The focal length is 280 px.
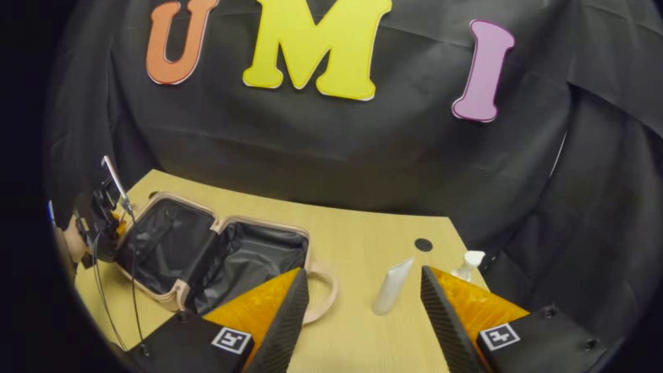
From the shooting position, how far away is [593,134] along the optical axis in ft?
2.033

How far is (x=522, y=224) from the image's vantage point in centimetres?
92.4

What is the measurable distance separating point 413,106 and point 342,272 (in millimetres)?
517

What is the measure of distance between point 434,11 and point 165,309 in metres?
1.017

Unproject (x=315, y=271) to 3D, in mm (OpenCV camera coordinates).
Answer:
(-39, 214, 595)

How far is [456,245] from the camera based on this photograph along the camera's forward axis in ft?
2.460

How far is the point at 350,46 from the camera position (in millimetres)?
628

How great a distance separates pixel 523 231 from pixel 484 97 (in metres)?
0.665

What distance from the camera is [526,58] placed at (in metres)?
0.602

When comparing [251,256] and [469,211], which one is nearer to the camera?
[251,256]

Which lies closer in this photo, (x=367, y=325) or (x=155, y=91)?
(x=367, y=325)

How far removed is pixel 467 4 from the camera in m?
0.538

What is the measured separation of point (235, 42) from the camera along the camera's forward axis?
63.3cm

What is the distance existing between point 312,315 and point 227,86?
0.679 m

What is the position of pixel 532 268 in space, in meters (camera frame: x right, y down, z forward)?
(0.794, 0.391, 0.859)

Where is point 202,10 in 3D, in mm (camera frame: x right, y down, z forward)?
(-393, -563, 586)

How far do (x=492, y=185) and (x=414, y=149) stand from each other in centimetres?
33.3

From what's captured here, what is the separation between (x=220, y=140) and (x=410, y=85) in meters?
0.569

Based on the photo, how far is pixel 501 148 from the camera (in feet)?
2.492

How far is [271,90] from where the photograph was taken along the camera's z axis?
2.280ft
